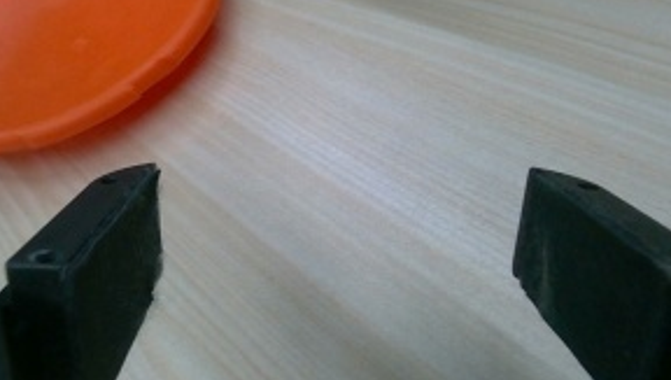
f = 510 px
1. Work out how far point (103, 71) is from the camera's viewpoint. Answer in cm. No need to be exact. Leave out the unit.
20
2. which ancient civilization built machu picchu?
the inca
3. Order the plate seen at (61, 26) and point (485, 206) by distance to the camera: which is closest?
point (485, 206)
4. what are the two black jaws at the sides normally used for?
they're normally used for gripping and picking things up.
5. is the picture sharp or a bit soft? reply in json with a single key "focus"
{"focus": "a bit soft"}
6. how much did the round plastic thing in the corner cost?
i can't tell what it cost from a photo.
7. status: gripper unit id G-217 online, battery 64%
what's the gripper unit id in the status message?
the gripper unit id is G-217.
